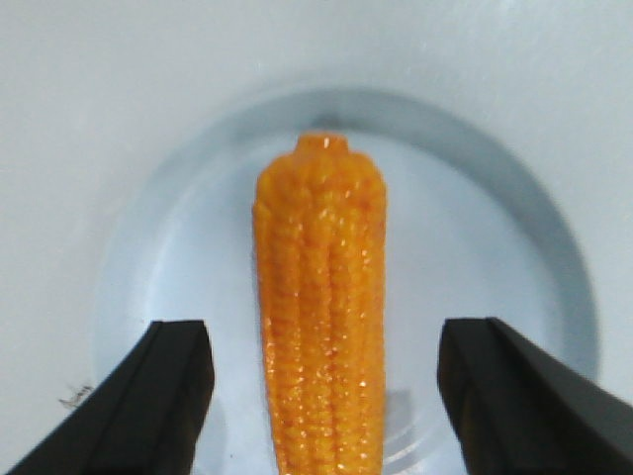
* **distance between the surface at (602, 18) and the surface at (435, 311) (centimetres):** 12.2
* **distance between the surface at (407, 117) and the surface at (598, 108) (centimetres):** 6.8
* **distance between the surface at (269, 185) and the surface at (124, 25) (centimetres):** 9.8
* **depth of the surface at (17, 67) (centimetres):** 20.0
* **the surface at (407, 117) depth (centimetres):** 18.5
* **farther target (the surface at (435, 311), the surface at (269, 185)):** surface at (435, 311)
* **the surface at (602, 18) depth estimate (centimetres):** 17.6
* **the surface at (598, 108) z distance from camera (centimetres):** 17.8
